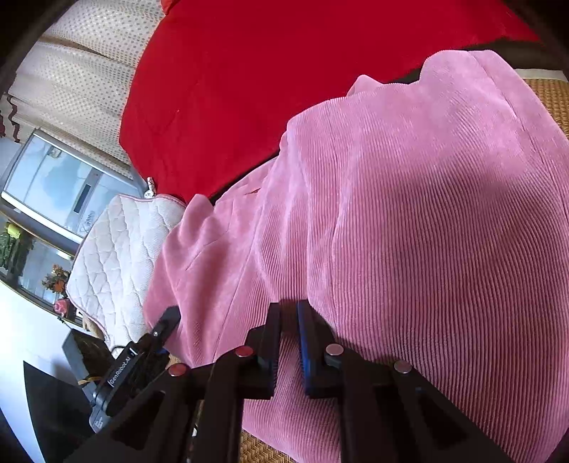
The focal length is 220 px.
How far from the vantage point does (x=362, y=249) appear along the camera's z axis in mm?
105

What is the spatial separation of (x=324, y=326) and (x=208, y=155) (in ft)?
1.622

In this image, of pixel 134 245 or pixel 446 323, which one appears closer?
pixel 446 323

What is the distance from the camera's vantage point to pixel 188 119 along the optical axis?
0.432 metres

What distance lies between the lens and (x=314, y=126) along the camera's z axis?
0.565ft

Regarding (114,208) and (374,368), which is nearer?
(374,368)

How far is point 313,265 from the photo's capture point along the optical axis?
0.412 feet

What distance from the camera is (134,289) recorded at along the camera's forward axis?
48.7 cm

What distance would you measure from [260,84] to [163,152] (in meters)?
0.433

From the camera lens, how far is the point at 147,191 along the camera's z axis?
2.640 feet

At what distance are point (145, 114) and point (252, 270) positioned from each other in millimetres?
731

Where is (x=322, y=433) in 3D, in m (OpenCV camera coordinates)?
(0.017, 0.091, 0.080)

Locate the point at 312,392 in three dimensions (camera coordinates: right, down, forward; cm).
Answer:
(0.9, 5.1, 6.7)

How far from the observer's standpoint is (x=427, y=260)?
8.5 centimetres

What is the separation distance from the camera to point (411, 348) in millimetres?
79

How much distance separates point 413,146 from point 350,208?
0.185 ft

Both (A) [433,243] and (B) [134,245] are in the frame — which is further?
(B) [134,245]
